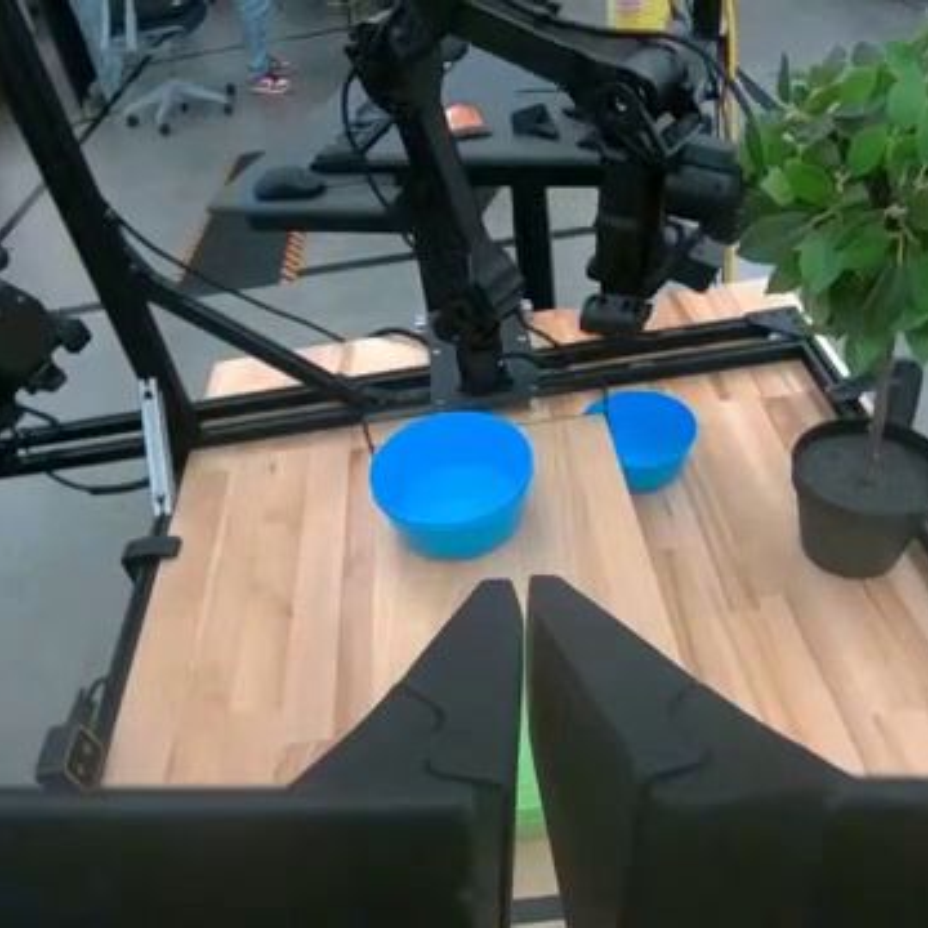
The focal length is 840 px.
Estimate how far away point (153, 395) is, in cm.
93.1
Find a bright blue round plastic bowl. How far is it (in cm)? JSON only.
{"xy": [454, 462], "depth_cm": 64.4}
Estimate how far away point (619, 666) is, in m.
0.079
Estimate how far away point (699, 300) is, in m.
1.057
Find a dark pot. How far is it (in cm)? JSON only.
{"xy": [867, 498], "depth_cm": 67.3}
